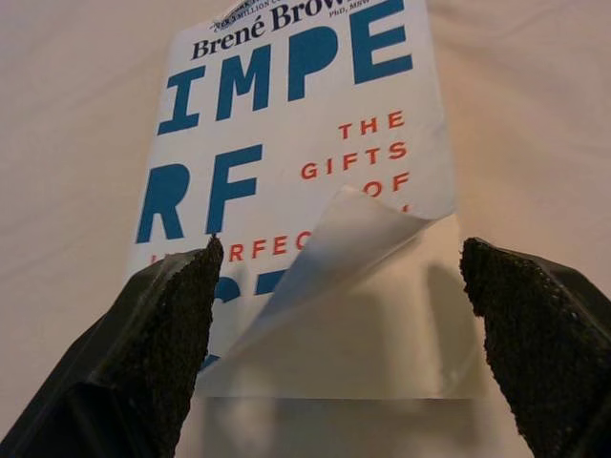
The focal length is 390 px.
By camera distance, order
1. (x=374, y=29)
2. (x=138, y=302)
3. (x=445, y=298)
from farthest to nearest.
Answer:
(x=374, y=29), (x=445, y=298), (x=138, y=302)

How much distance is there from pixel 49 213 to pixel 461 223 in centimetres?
15.4

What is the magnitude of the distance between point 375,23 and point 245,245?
9.0 centimetres

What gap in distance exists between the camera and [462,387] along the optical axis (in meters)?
0.096

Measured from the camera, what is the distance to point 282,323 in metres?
0.108

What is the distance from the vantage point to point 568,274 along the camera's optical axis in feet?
0.238

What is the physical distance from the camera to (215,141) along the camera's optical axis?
13.7 cm

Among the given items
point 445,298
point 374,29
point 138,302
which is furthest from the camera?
point 374,29

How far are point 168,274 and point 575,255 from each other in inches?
4.03

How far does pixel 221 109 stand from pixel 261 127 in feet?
0.066

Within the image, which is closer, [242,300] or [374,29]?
[242,300]

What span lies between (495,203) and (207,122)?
10.1cm

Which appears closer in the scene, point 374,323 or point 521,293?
point 521,293

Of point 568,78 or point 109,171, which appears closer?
point 568,78

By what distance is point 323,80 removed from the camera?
0.133 m

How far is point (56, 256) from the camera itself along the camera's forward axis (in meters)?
0.145

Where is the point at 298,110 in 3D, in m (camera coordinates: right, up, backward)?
(-0.003, 0.038, -0.132)

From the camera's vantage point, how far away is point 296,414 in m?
0.107

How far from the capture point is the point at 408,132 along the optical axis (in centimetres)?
11.8

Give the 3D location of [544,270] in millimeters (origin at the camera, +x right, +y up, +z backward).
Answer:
(45, -9, -73)

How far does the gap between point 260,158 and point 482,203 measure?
7.1 centimetres

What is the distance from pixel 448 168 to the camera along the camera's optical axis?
0.361 feet

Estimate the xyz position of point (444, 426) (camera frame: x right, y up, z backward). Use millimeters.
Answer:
(35, -52, -97)
